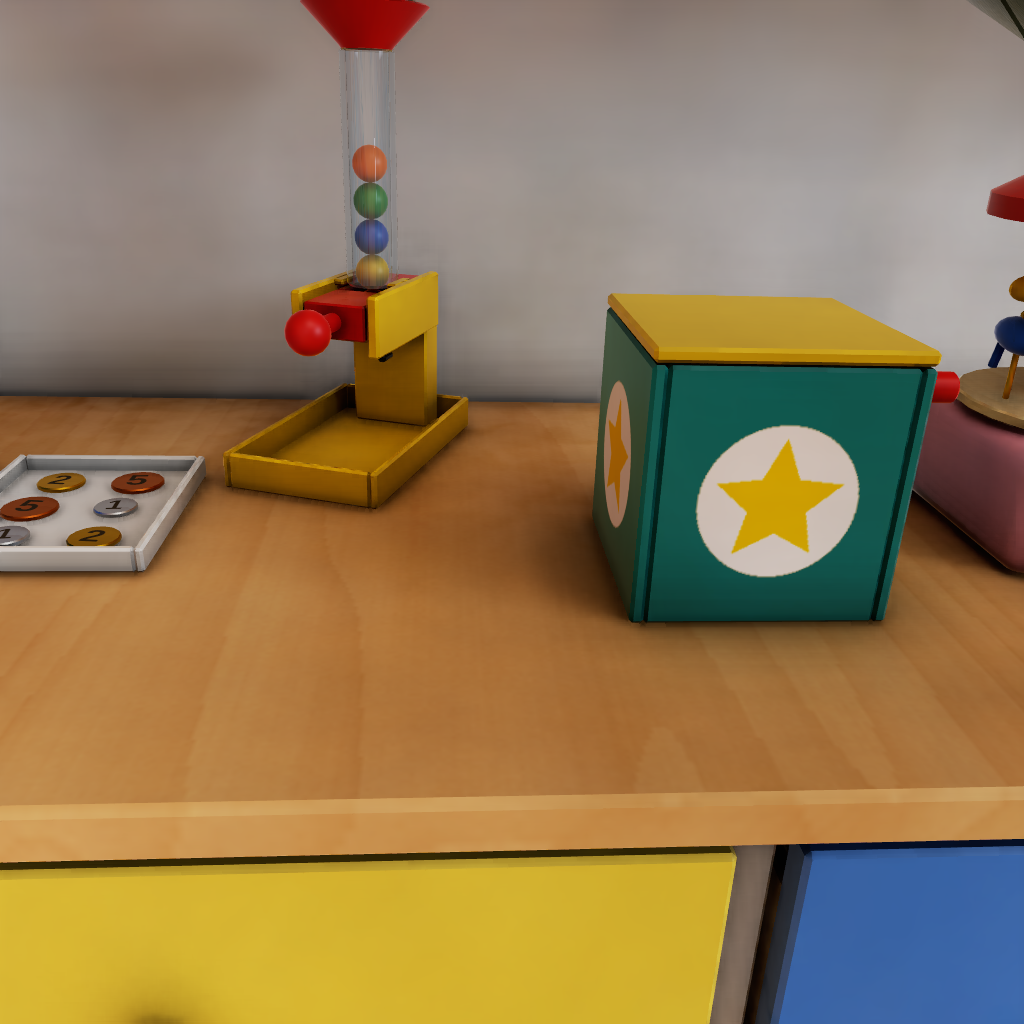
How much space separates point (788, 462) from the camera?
1.200ft

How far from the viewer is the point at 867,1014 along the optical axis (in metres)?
0.343

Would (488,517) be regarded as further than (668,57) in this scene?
No

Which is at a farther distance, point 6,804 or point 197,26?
point 197,26

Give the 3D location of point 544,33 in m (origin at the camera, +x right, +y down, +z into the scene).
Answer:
(0.020, -0.299, 0.587)

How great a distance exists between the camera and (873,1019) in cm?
34.4

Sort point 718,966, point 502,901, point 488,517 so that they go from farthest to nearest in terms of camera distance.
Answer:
1. point 488,517
2. point 718,966
3. point 502,901

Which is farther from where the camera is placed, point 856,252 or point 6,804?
point 856,252

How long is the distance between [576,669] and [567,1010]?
11.9 centimetres

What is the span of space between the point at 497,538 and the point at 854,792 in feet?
0.707

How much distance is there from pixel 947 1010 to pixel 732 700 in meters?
0.139

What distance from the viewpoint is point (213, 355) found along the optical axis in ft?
2.147

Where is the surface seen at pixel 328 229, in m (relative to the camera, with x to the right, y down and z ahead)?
(-0.122, -0.188, 0.626)

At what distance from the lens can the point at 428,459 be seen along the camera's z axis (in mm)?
557

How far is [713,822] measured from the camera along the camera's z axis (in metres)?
0.298

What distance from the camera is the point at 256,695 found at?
13.24 inches

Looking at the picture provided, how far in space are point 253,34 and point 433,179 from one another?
137mm

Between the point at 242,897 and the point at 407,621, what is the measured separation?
0.408 ft

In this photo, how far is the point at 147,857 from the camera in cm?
28.8

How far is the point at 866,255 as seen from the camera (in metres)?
0.656

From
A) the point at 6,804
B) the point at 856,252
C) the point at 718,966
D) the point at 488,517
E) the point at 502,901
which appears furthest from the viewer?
the point at 856,252

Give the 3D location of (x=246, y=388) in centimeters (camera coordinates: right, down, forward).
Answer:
(-18.8, -8.7, 66.5)

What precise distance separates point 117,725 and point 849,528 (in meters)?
0.285
